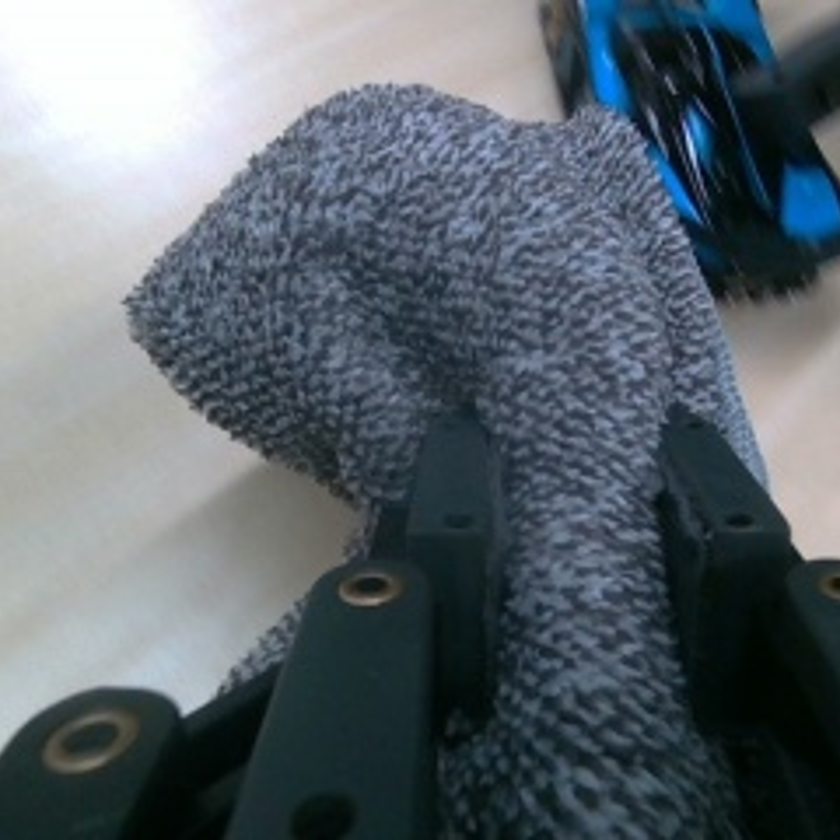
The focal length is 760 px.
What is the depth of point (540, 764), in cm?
6.4
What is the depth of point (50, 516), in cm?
15.1
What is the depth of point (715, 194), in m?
0.191
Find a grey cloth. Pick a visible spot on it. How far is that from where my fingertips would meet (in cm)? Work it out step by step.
Where the fingertips would meet: pixel (555, 470), depth ≈ 11.4 cm
Grey cloth: pixel (435, 264), depth ≈ 8.7 cm
Forward = object depth - fingertip depth = 8.7 - 11.4 = -2.7 cm
Right of the fingertips ≈ -1.6 cm
Down from the fingertips ≈ -2.5 cm
Straight-line distance = √(forward² + right² + down²) = √((-2.7)² + (-1.6)² + (-2.5)²) = 4.0 cm
